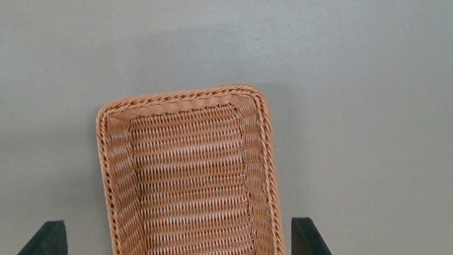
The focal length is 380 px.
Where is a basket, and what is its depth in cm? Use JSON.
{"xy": [106, 183], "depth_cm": 53.9}
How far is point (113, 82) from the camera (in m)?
0.594
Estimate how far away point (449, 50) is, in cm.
59.2
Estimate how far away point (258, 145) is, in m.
0.555
